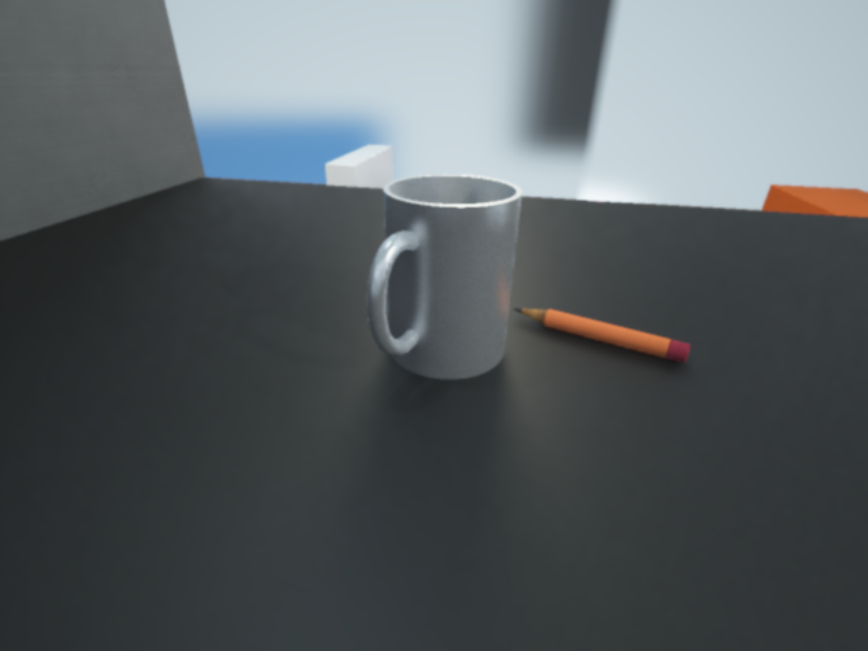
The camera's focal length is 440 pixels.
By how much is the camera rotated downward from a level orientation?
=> 30°.
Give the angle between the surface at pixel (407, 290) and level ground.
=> 90°.
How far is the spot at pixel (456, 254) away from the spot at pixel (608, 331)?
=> 6 inches.
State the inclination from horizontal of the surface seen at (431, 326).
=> 90°.
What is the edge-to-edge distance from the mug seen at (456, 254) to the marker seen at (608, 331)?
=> 1 inch.
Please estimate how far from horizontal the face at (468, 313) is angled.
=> 90°.
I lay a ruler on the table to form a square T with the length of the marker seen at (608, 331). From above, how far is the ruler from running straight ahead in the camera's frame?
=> 30°.
